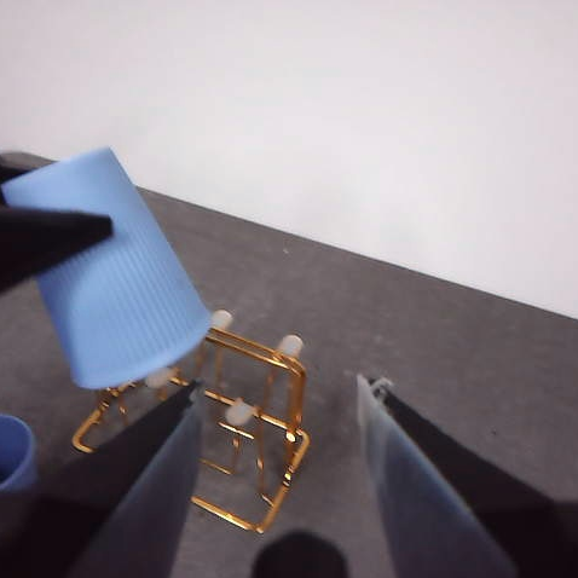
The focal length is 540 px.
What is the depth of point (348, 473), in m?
0.581
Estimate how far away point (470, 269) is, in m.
0.857
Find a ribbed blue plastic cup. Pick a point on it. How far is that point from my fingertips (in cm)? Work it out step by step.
Where the fingertips would meet: pixel (292, 393), depth ~ 13.4 cm
Ribbed blue plastic cup: pixel (128, 313), depth ~ 24.6 cm
Ahead = object depth - fingertip depth = 24.6 - 13.4 = 11.2 cm
Right of the fingertips ~ -7.4 cm
Down from the fingertips ~ -1.4 cm
Straight-line distance = sqrt(ahead**2 + right**2 + down**2) = sqrt(11.2**2 + (-7.4)**2 + (-1.4)**2) = 13.5 cm
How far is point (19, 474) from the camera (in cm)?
43.6
